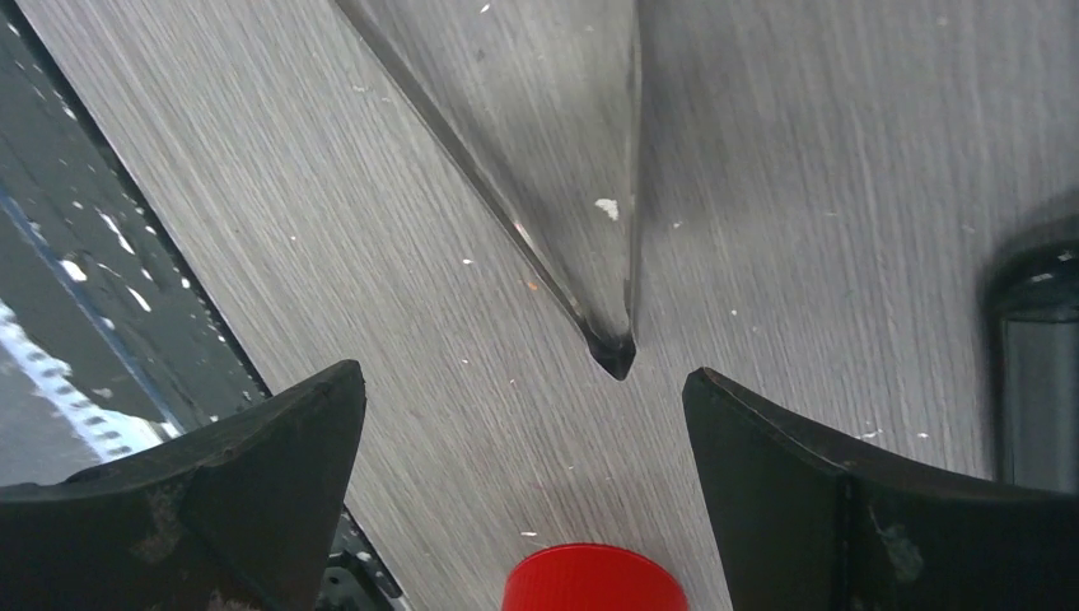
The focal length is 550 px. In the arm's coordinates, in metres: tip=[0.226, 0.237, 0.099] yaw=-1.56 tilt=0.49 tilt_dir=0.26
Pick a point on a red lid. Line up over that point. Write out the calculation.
Red lid: at (578, 575)
Where the gripper would land: (552, 272)
Error right in the picture ≈ 0.016 m
Error up in the picture ≈ -0.160 m
Picture right, in the arm's axes = (cos(yaw), sin(yaw)) = (cos(-1.56), sin(-1.56)) = (0.011, -1.000)
Picture up, in the arm's axes = (-sin(yaw), cos(yaw)) = (1.000, 0.011)
Move = error right * picture right + error up * picture up = 0.016 * (0.011, -1.000) + (-0.160) * (1.000, 0.011) = (-0.160, -0.018) m
Target = tip + move = (0.226, 0.237) + (-0.160, -0.018) = (0.066, 0.219) m
Length of the move = sqrt((-0.160)^2 + (-0.018)^2) = 0.161 m
Lined up already (within 0.02 m)? 0.161 >= 0.02, so no
